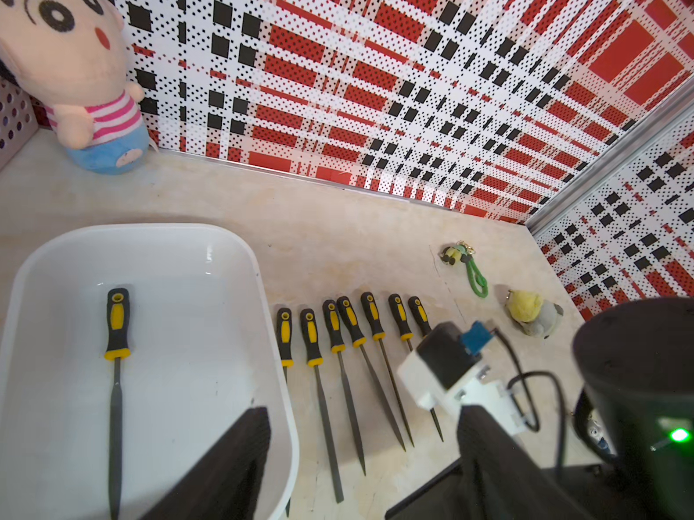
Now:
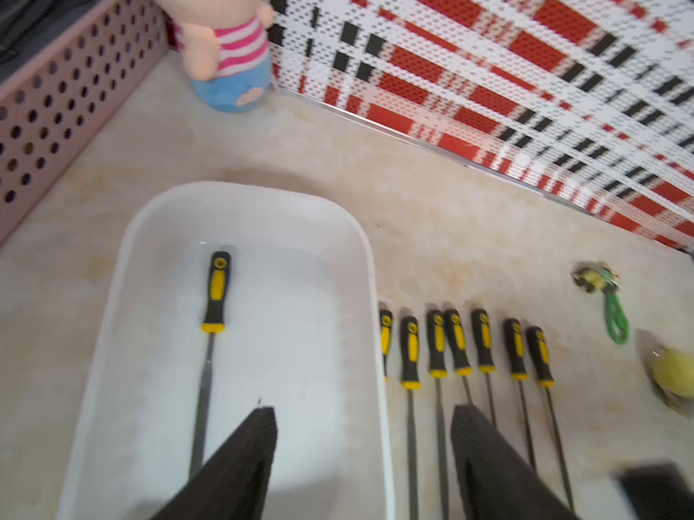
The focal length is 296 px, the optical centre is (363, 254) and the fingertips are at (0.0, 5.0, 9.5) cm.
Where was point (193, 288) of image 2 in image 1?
[93, 326]
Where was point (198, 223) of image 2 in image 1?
[88, 267]
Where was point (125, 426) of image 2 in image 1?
[34, 455]
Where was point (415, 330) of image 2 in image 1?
[312, 318]
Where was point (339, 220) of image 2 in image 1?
[224, 239]
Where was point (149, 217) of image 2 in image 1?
[36, 265]
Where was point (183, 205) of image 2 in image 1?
[69, 251]
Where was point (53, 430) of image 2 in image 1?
out of view
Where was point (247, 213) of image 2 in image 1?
[136, 250]
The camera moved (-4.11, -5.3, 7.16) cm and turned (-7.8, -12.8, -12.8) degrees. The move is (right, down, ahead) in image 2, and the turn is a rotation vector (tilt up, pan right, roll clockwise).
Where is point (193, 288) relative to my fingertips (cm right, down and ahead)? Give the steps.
In image 1: (93, 326)
Lens distortion: small
Corrected for the turn = (93, 326) rotated by (7.8, 12.8, 12.8) degrees = (193, 232)
Parallax in y = 232 - 288 = -56 px
Pixels from centre = 232 - 254 = -22 px
Depth = (focal length × move down - pixels from centre × move ahead) / parallax = (296 × (-5.3) - (-22) × 7.16) / (-56) = (-1568.8 - (-157.52)) / (-56) = -1411.28 / (-56) = 25.2 cm
Right of the camera = (x - centre x) × depth / focal length = (193 - 363) × 25.2 / 296 = -14.5 cm
Down from the camera = (y - centre y) × depth / focal length = (288 - 254) × 25.2 / 296 = 2.9 cm
Offset = (right, down, depth) - fingertips = (-14.5, 2.9, 25.2) - (0.0, 5.0, 9.5) = (-14.5, -2.1, 15.7) cm
Between the fingers? no
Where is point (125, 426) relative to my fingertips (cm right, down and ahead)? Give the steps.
In image 1: (34, 455)
Lens distortion: small
Corrected for the turn = (34, 455) rotated by (7.8, 12.8, 12.8) degrees = (144, 319)
Parallax in y = 319 - 426 = -107 px
Pixels from centre = 319 - 254 = 65 px
Depth = (focal length × move down - pixels from centre × move ahead) / parallax = (296 × (-5.3) - 65 × 7.16) / (-107) = (-1568.8 - 465.4) / (-107) = -2034.2 / (-107) = 19.0 cm
Right of the camera ≈ -15.3 cm
Down from the camera ≈ 10.3 cm
Offset = (right, down, depth) - fingertips = (-15.3, 10.3, 19.0) - (0.0, 5.0, 9.5) = (-15.3, 5.3, 9.5) cm
Between the fingers? no
